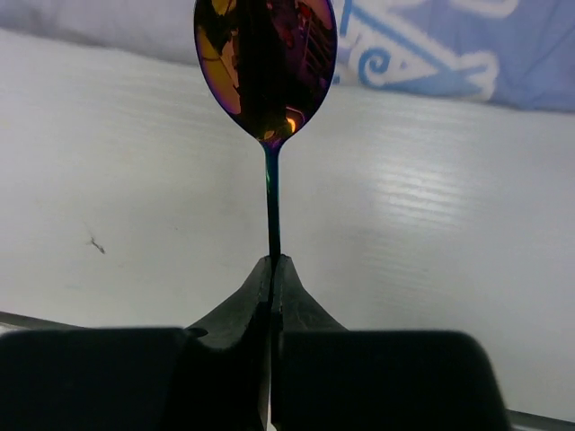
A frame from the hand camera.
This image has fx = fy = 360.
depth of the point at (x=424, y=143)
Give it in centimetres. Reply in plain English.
From the lens, the point at (x=424, y=143) is about 17.8 cm away.
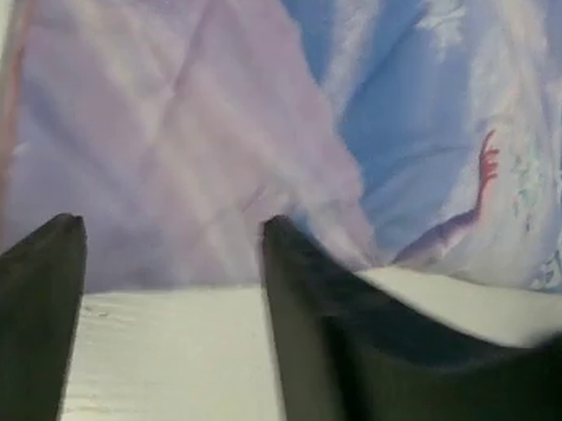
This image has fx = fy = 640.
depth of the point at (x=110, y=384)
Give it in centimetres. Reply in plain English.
From the lens, the point at (x=110, y=384) is about 21.5 cm away.
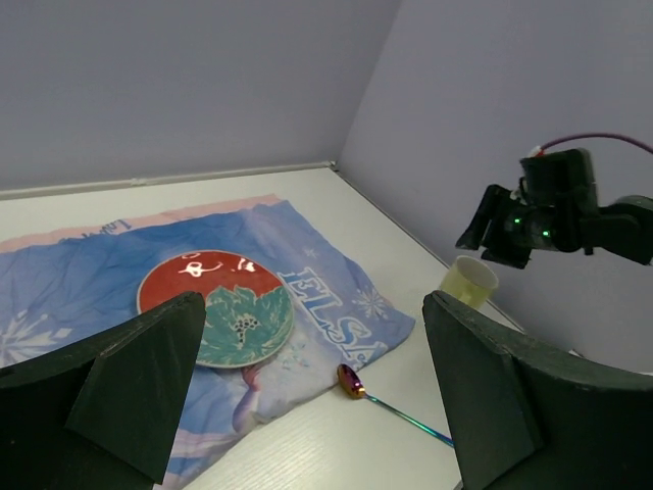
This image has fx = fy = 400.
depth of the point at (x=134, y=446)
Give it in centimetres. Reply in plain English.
From the lens, the point at (x=134, y=446) is about 9.7 cm away.
